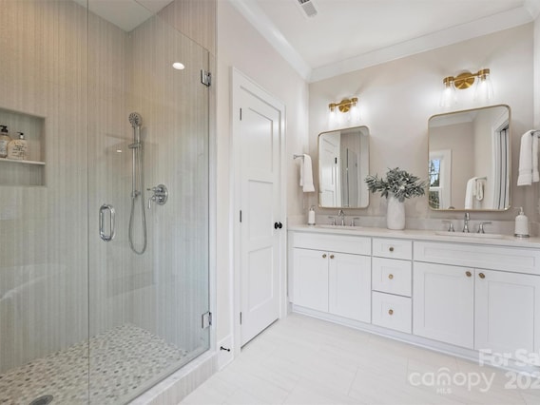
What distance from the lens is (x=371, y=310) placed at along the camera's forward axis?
2192 millimetres

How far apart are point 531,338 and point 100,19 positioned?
372 cm

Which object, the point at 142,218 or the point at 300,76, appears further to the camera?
the point at 300,76

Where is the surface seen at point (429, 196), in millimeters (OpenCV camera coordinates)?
(1578, -62, 2438)

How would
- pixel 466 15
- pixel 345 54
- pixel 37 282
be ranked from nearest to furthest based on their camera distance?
pixel 37 282 → pixel 466 15 → pixel 345 54

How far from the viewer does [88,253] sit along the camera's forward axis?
6.21 ft

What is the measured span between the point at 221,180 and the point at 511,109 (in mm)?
2564

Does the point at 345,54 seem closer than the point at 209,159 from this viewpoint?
No

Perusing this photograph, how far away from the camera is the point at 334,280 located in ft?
7.78

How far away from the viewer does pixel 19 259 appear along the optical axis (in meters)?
1.62

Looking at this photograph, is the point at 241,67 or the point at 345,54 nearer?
the point at 241,67

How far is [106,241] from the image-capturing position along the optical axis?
1864mm

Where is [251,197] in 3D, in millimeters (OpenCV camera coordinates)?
(-158, -46, 2145)

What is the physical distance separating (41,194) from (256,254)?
1.60 m

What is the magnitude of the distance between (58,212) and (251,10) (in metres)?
2.14

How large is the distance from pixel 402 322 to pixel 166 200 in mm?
2157

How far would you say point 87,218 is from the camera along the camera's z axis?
6.09 ft

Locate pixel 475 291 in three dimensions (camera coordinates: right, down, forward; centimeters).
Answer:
(151, 65, 180)

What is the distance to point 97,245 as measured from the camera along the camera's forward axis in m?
1.87

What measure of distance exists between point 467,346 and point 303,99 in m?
2.83

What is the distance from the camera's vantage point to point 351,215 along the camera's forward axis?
2869 millimetres

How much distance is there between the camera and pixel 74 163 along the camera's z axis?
72.9 inches

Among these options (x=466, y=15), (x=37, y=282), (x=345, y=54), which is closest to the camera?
(x=37, y=282)
